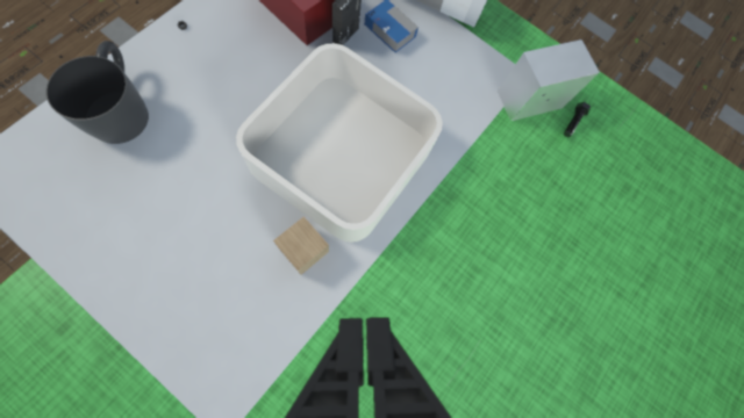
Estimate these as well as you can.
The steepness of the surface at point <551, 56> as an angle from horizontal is 0 deg.
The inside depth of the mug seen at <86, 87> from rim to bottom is 53 mm.
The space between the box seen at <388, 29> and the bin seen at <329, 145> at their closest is 69 mm.
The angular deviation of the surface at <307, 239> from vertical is 90 deg.
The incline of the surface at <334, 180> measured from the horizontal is 0 deg.
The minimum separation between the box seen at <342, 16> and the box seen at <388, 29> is 9 mm.
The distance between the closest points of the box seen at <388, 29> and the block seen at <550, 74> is 124 mm.
